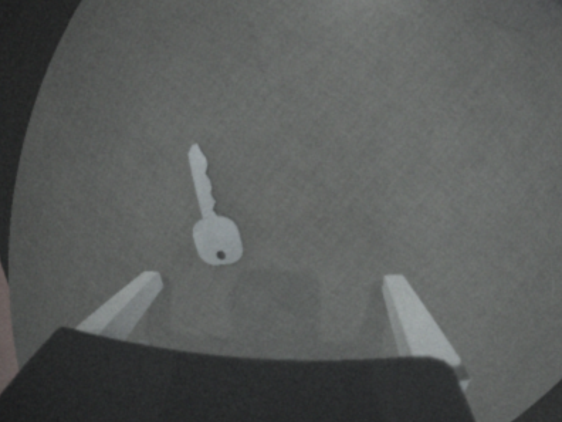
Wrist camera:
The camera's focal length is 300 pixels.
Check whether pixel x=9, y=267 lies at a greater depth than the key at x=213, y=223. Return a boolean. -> true
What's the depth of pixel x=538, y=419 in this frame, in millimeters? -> ~137 millimeters
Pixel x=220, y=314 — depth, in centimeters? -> ~12.8 centimeters
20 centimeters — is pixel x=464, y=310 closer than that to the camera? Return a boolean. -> true
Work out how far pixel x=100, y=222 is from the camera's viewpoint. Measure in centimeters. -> ~12.4 centimeters
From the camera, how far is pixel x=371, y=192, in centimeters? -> ~10.4 centimeters
